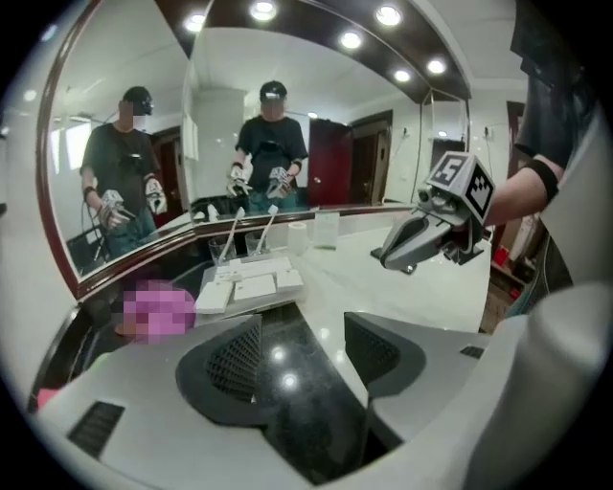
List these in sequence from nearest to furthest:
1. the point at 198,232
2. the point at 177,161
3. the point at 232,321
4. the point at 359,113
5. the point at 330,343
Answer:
the point at 232,321, the point at 330,343, the point at 177,161, the point at 198,232, the point at 359,113

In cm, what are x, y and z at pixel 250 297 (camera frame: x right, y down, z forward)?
(-10.3, 10.9, 26.4)

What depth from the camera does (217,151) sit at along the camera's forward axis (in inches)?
52.87

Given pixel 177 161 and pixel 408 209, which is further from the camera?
pixel 408 209

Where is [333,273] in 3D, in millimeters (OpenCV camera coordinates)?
(91, 93, 419)

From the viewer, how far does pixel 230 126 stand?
1281 millimetres

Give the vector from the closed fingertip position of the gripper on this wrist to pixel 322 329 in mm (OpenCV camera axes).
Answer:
(29, 116, 142)

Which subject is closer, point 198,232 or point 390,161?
point 198,232

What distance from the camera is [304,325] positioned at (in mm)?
260

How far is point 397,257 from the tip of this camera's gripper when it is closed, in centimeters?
13.7

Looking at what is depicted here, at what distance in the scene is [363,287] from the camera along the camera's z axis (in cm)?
36.0

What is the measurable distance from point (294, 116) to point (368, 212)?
1.830 metres

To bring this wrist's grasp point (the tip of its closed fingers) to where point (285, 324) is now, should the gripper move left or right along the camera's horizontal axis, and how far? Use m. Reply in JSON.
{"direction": "left", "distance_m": 0.042}

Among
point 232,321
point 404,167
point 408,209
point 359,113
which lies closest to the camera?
point 232,321

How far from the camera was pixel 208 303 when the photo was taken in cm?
22.7

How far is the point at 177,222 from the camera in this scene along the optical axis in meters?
0.345

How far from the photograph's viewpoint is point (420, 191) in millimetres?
176

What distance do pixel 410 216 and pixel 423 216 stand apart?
24 millimetres

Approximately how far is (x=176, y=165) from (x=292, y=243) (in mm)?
436

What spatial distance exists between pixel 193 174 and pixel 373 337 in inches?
73.06

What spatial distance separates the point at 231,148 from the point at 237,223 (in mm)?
1537

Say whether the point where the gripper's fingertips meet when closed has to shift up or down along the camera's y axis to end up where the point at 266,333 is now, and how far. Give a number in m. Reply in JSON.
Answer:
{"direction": "down", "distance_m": 0.120}

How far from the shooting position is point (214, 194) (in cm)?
152.9

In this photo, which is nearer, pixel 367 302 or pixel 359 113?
pixel 367 302

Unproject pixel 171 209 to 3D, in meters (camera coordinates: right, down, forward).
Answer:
(-0.373, -0.094, 0.322)

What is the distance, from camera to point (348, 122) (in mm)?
1807

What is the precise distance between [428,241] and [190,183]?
66.72 inches
